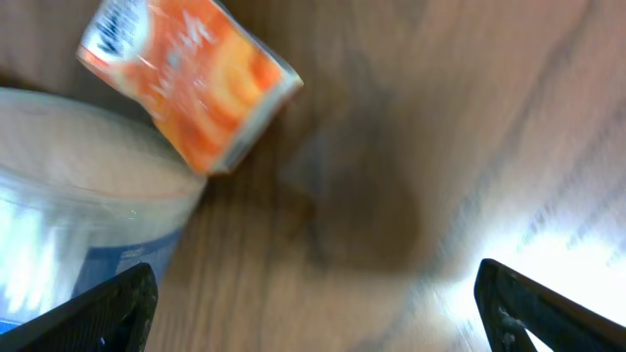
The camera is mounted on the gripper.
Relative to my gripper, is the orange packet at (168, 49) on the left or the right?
Left
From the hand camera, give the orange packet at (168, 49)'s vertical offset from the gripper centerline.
Up: 2.6 in
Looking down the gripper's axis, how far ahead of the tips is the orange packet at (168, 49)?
1.9 in
